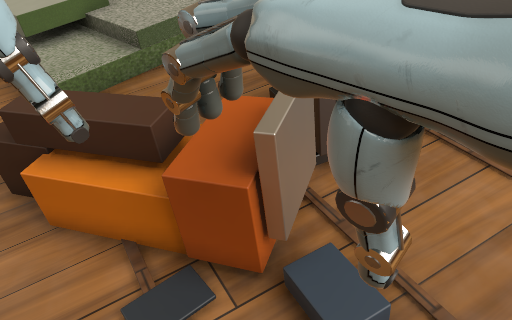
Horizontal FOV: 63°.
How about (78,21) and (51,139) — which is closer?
(51,139)

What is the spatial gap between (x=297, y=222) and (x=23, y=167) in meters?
0.375

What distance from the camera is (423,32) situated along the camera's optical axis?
0.106 m

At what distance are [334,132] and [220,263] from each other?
34.8 centimetres

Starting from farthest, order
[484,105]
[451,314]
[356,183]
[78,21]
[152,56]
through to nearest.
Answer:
[78,21] > [152,56] > [451,314] > [356,183] > [484,105]

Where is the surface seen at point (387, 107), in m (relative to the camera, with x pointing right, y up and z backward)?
(0.037, 0.015, -0.116)

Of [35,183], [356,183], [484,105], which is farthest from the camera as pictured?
[35,183]

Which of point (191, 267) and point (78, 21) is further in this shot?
point (78, 21)

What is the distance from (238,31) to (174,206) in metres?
0.298

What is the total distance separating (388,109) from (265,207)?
287 mm

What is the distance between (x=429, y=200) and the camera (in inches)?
20.03

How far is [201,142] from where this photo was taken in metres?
0.434

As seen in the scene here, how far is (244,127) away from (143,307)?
0.700 feet

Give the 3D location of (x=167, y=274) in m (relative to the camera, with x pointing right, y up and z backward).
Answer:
(-0.099, -0.128, -0.466)

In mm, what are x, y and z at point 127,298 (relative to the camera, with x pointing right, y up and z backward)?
(-137, -148, -446)

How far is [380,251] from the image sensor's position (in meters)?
0.174

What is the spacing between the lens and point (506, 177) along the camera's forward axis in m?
0.525

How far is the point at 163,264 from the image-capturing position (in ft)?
1.568

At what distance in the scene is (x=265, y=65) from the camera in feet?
0.463

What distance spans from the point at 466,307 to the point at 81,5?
1.020 meters

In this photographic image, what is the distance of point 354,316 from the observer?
0.366m

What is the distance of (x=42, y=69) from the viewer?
25.0 centimetres

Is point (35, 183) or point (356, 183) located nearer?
point (356, 183)
